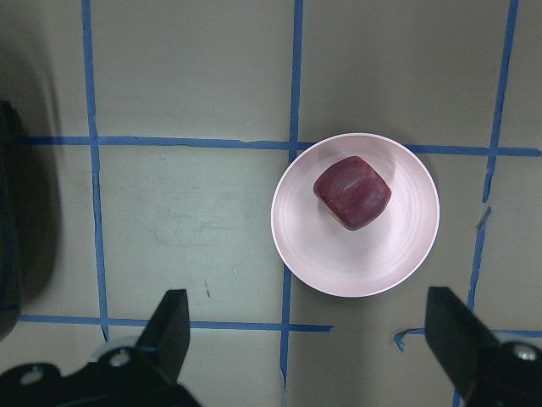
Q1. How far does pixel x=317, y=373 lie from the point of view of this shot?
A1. 21 inches.

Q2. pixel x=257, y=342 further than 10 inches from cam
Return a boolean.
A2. True

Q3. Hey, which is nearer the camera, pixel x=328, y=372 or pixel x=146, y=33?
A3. Pixel x=146, y=33.

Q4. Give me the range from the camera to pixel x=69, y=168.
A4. 19 inches.

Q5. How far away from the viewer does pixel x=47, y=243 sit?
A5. 20 inches.

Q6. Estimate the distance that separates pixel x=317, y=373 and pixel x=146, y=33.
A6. 19 inches.

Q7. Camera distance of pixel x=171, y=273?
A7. 20 inches.

